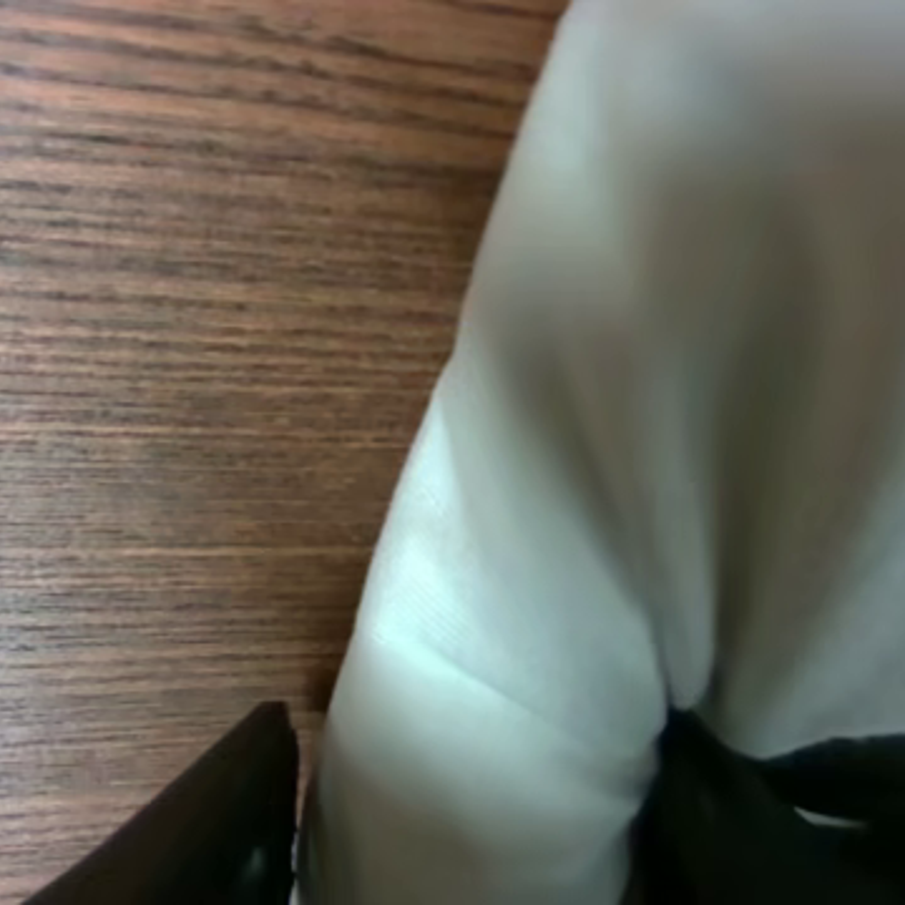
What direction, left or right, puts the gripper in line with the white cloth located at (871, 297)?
Right

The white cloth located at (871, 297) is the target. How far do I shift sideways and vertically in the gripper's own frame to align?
1.8 in to the right, 1.9 in up

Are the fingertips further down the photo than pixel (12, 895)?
No

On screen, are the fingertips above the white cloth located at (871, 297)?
No

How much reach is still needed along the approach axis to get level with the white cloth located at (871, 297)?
0.8 in

